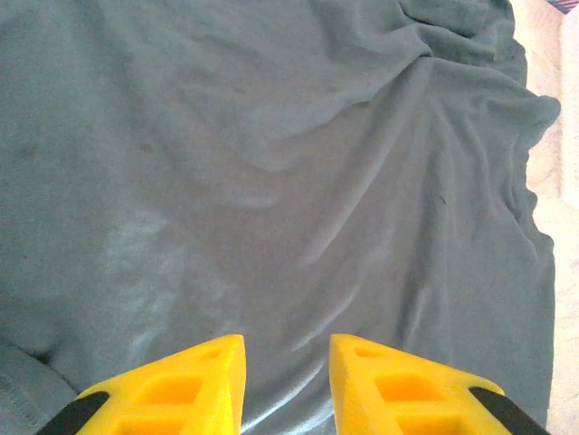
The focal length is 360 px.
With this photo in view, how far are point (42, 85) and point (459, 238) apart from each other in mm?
367

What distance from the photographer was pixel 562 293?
16.96 inches

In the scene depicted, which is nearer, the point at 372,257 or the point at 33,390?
the point at 33,390

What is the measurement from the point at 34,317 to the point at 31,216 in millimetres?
57

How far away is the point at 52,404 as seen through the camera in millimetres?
194

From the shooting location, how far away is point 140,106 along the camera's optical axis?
233 millimetres

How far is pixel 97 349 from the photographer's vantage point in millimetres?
207

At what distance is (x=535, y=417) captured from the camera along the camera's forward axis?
1.246 feet

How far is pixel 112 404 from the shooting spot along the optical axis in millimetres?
60

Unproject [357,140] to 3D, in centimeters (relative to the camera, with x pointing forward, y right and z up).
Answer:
(31.2, 6.5, 6.8)

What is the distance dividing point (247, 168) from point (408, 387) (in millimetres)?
210

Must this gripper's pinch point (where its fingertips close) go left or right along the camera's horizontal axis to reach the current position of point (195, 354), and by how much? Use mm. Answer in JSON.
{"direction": "left", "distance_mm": 20}

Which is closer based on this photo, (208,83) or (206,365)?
(206,365)

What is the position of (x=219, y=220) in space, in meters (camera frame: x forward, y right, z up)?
(0.248, -0.045, -0.001)

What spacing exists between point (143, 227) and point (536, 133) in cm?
47.5

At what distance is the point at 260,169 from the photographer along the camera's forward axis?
267mm

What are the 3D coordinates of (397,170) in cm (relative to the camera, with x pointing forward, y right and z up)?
(32.9, 10.5, 4.4)

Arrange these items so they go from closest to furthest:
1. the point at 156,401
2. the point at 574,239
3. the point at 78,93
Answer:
the point at 156,401, the point at 78,93, the point at 574,239

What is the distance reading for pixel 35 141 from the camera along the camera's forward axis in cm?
20.4

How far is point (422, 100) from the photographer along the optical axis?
0.356 meters

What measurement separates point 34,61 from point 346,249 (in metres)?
0.247

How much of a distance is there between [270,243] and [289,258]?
0.064 feet

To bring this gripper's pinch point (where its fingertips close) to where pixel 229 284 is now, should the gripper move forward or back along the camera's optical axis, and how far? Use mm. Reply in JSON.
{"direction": "forward", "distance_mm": 153}

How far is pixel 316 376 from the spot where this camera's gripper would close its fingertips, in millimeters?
196

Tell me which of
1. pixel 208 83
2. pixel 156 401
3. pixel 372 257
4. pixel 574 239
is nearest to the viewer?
pixel 156 401

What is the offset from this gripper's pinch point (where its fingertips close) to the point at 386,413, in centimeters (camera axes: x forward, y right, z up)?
(-3.6, 1.6, 0.4)

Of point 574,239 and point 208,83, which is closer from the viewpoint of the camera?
point 208,83
